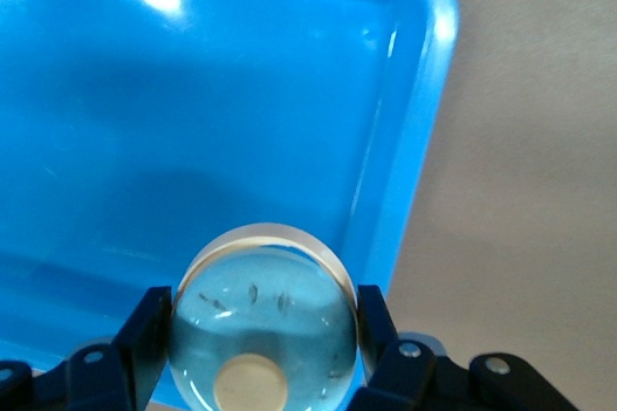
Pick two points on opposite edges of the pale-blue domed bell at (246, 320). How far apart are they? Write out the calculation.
Real size ≈ 5.6 cm
Edge pixels: (171, 320), (357, 320)
Apparent size = 357 − 171 = 186 px
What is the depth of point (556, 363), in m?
0.259
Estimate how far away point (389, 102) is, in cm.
23.0
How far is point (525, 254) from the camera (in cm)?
25.0
